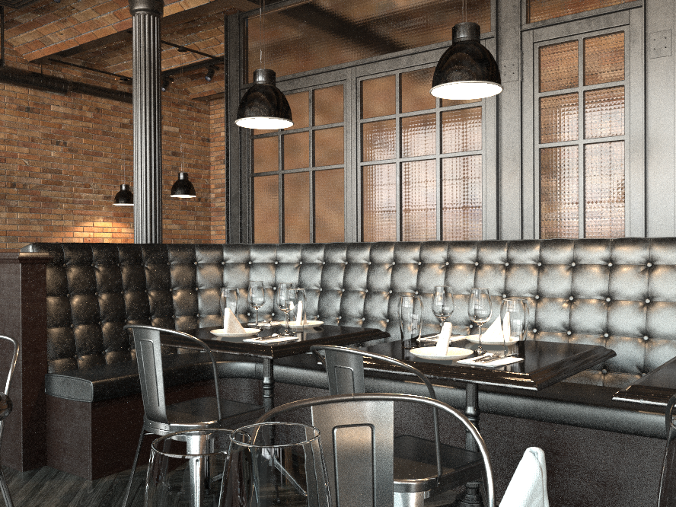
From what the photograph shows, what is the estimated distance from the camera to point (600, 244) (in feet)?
10.9

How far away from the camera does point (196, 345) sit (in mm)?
3006

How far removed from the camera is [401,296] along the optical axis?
270cm

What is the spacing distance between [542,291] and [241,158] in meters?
2.88

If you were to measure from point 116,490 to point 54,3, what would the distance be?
5513 mm

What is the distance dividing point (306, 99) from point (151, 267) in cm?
174

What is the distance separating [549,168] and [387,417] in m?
2.94

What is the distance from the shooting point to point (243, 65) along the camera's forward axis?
5456 mm

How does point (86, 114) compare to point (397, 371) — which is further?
point (86, 114)

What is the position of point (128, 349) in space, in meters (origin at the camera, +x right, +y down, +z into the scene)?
(-1.27, 0.58, 4.11)

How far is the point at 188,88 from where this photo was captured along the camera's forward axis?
1013 cm

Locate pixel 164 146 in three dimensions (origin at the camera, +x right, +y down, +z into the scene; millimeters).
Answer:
(-2538, -1562, 9929)

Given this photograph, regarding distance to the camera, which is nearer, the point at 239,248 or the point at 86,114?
the point at 239,248

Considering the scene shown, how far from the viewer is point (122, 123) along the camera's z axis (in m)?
9.38

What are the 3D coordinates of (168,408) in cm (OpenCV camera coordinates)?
(-75, 68, 299)

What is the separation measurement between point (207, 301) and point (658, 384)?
3126 millimetres

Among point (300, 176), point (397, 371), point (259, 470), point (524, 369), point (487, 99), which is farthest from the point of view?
point (300, 176)

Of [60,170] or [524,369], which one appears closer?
[524,369]

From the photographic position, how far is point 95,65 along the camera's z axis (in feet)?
29.7

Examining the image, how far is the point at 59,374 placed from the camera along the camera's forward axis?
3.60 meters

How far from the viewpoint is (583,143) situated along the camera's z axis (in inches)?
150

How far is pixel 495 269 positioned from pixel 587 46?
1.39 metres

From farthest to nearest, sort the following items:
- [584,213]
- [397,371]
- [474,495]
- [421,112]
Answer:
[421,112]
[584,213]
[474,495]
[397,371]
